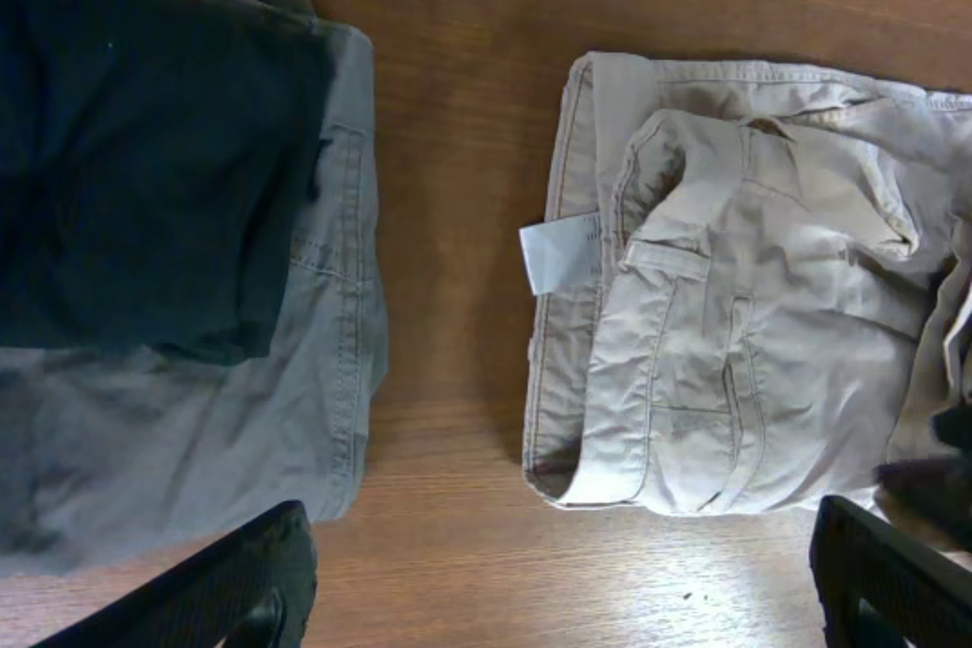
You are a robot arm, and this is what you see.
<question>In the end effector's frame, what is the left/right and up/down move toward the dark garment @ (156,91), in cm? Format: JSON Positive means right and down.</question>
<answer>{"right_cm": -13.8, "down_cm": -5.6}</answer>
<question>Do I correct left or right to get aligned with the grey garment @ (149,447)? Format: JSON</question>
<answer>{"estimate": "left"}</answer>
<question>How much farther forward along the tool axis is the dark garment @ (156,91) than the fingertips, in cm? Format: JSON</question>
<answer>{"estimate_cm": 13.9}</answer>
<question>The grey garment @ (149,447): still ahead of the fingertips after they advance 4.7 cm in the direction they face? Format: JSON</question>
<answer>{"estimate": true}</answer>
